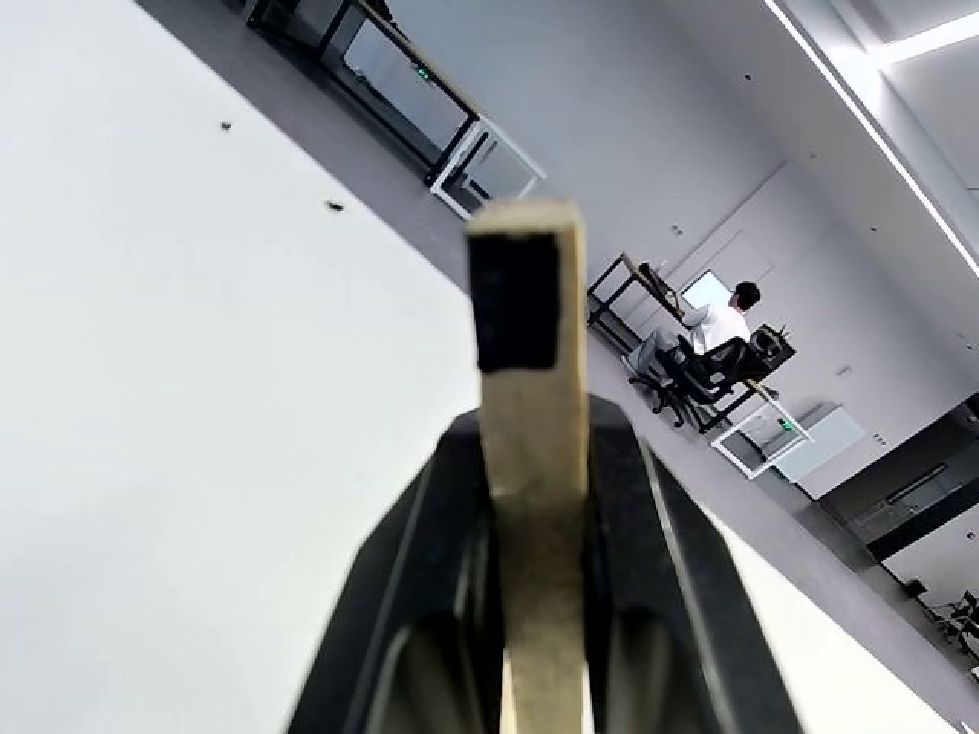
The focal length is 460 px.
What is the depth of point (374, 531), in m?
0.064
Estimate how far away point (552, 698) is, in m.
0.080
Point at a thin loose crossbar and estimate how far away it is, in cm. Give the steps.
Pixel: (530, 383)
Edge pixels: (485, 471), (587, 464)
Size in pixels = sqrt((587 - 485)^2 + (471 - 464)^2) = 102 px
Physical size ≈ 1.4 cm
Depth = focal length * physical size / size in pixels = 460 * 1.4 / 102 = 6.3 cm
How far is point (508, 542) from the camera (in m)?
0.066
